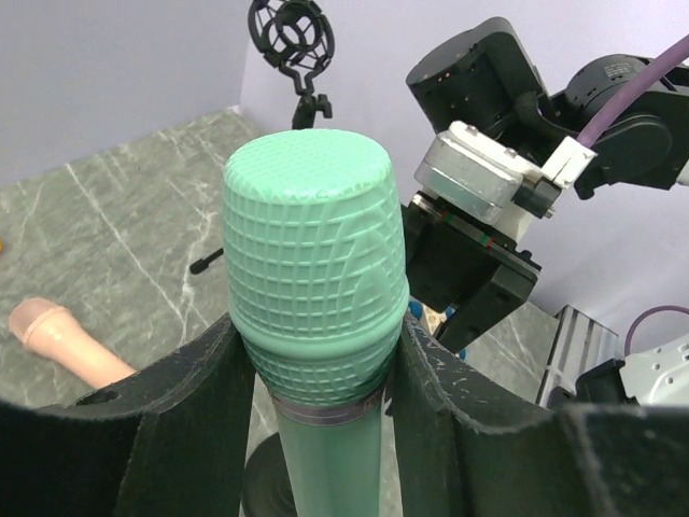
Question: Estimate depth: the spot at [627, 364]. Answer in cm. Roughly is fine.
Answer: 46 cm

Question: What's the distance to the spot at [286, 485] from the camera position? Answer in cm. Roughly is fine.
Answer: 42 cm

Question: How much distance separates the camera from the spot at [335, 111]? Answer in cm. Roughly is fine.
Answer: 81 cm

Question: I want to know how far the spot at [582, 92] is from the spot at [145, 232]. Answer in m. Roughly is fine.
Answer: 0.52 m

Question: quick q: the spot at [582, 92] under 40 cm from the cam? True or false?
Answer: true

